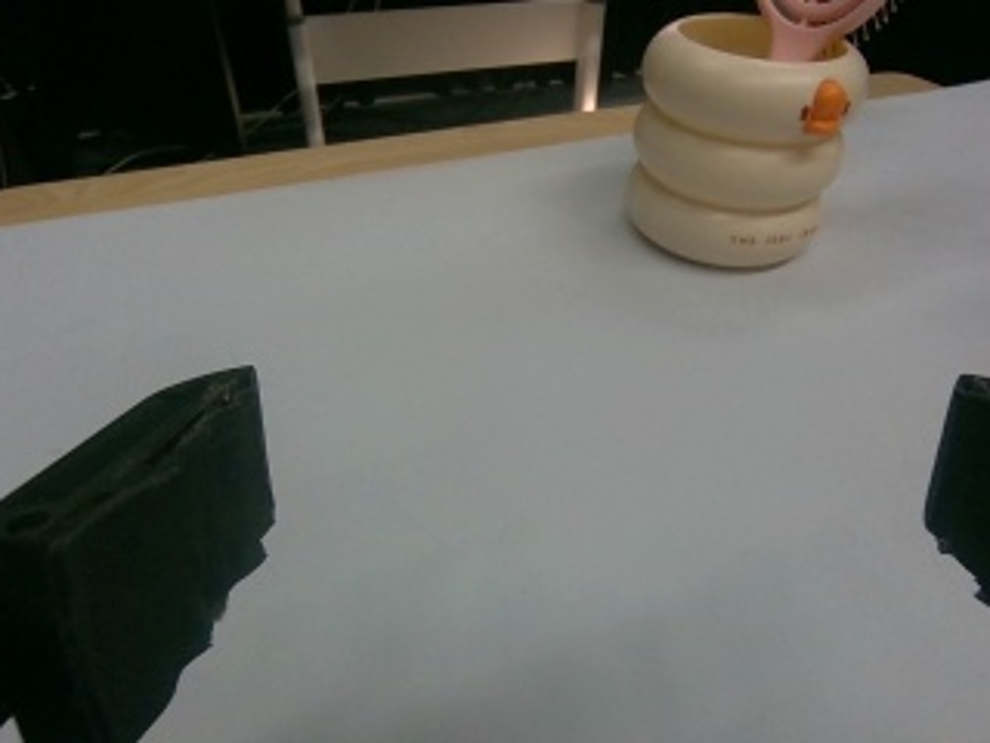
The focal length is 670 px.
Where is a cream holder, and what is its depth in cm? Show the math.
Pixel: (740, 116)
Endpoints: (641, 113), (836, 172)
Size in pixels = √((836 − 641)² + (172 − 113)²) = 204 px
Physical size ≈ 9.5 cm
Depth = focal length × physical size ÷ size in pixels = 670 × 9.5 ÷ 204 = 31.2 cm
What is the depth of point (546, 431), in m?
0.25
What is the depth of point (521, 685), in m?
0.18
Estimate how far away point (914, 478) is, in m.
0.24
